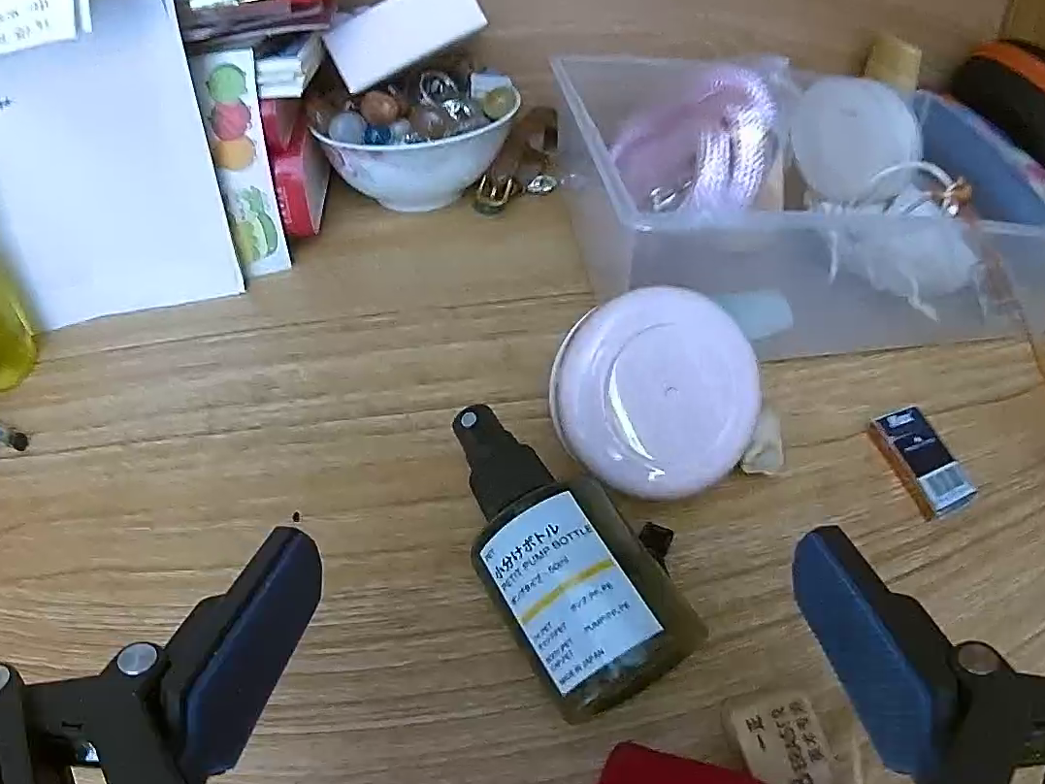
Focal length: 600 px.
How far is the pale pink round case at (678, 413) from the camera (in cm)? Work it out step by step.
Real size ≈ 6.1 cm
Edges: (583, 318), (732, 467)
Size in pixels = sqrt((732 - 583)^2 + (467 - 318)^2) = 211 px
Distance from the camera = focal length * real size / size in pixels = 600 * 6.1 / 211 = 17.3 cm
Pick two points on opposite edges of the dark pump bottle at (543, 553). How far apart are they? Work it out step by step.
Real size ≈ 3.6 cm
Edges: (490, 589), (614, 507)
Size in pixels = sqrt((614 - 490)^2 + (589 - 507)^2) = 149 px
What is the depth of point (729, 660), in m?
0.151
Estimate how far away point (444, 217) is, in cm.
29.5
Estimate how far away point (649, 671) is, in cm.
12.1
